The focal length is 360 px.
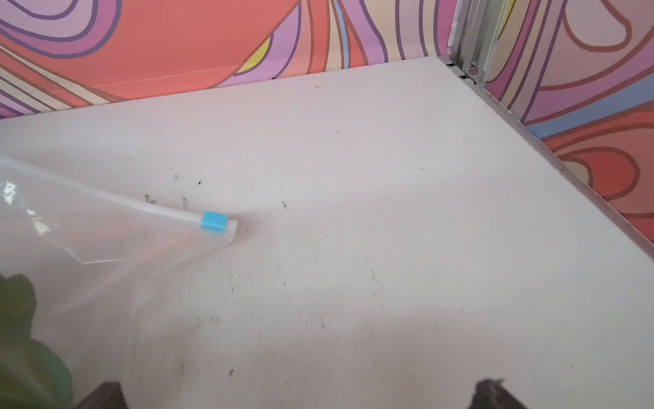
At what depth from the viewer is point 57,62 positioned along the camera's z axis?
0.356 meters

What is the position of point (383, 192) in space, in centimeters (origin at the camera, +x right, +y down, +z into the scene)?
(3.9, -0.8, 26.7)

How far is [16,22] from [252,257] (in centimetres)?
34.1

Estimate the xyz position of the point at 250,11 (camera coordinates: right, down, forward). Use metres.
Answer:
(-0.083, -0.193, 0.374)

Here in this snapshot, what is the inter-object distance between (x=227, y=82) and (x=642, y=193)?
1.289ft

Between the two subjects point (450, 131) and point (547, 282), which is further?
point (450, 131)

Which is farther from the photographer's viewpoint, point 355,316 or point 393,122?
point 393,122

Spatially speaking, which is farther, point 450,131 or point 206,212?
point 450,131

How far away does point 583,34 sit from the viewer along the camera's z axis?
321mm

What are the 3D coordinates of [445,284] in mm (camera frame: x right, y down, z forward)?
(66, 43, 215)

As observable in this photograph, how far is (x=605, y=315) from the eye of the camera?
0.205 metres

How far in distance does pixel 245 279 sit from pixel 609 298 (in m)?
0.202

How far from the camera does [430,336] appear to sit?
0.194 metres

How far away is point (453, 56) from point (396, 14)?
9.2 cm

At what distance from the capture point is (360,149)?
30.1cm

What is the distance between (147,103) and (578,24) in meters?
0.404

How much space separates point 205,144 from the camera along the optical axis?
1.013 ft

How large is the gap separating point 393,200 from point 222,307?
5.29 inches

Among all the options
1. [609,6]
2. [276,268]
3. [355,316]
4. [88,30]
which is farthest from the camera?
[88,30]

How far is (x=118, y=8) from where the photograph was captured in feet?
1.123

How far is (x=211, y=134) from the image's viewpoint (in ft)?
1.046

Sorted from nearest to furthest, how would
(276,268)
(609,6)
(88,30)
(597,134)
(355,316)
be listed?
(355,316) → (276,268) → (609,6) → (597,134) → (88,30)

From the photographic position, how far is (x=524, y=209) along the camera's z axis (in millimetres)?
256
